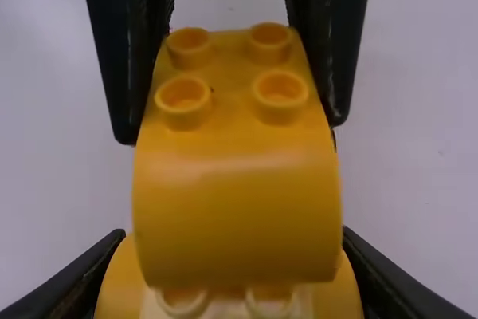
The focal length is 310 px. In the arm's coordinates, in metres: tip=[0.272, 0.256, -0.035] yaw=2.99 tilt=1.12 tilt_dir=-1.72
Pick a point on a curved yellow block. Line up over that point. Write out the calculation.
Curved yellow block: pixel (237, 198)
Where the gripper would land: (231, 245)
Offset right in the picture ≈ 0.001 m
Offset up in the picture ≈ -0.008 m (as if seen from straight overhead; perspective puts the point's pixel above the landing spot)
Picture right, in the arm's axes = (cos(yaw), sin(yaw)) = (cos(2.99), sin(2.99)) = (-0.989, 0.151)
Picture up, in the arm's axes = (-sin(yaw), cos(yaw)) = (-0.151, -0.989)
Move = offset right * picture right + offset up * picture up = 0.001 * (-0.989, 0.151) + (-0.008) * (-0.151, -0.989) = (0.000, 0.008) m
Target = tip + move = (0.272, 0.256) + (0.000, 0.008) = (0.272, 0.264) m
Length of the move = sqrt(0.000^2 + 0.008^2) = 0.008 m
Lined up to begin with (within 0.02 m)? 0.008 < 0.02, so yes
